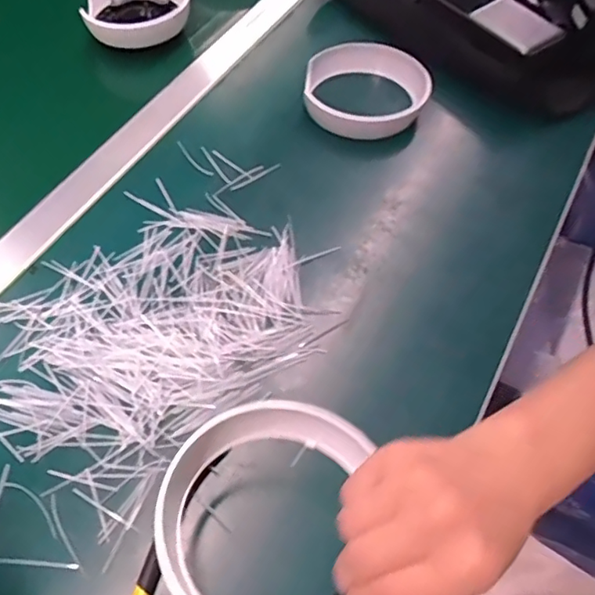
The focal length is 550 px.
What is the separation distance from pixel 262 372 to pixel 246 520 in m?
0.10

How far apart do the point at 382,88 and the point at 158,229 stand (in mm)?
289

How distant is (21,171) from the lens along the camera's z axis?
1002 millimetres

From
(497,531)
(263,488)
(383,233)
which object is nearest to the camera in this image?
(497,531)

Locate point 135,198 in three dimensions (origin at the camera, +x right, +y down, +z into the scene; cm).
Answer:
(-14.1, -8.5, 46.8)

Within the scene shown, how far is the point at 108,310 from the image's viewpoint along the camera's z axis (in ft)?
1.31

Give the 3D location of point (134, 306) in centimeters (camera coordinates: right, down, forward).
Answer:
(-12.3, 0.7, 40.2)

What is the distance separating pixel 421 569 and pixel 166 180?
14.75 inches

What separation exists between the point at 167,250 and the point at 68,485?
194 mm

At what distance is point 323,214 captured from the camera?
1.600 feet

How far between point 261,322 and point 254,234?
0.09 m

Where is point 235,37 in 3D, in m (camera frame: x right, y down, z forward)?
(-0.087, -0.350, 0.757)

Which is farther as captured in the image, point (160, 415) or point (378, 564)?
point (160, 415)

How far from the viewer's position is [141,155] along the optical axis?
491 mm

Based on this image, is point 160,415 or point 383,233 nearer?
point 160,415

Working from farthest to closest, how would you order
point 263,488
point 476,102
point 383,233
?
point 476,102 > point 383,233 > point 263,488

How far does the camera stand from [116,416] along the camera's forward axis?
13.75 inches

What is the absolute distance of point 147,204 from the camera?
466 millimetres

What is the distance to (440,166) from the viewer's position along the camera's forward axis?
1.703ft

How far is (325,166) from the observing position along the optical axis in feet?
1.66

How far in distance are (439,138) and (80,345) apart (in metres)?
0.38

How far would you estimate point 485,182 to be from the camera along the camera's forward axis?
505 millimetres

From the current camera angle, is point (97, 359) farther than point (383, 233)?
No
